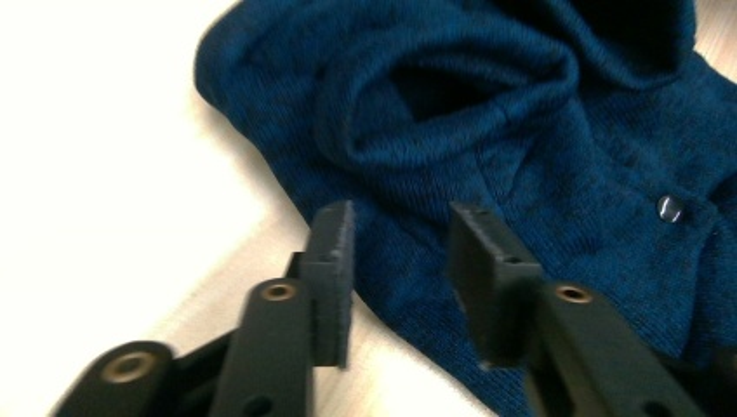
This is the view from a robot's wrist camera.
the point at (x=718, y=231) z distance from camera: 170 mm
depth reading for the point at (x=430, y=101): 151 mm
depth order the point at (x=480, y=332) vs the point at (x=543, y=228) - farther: The point at (x=543, y=228)
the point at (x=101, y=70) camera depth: 150 mm
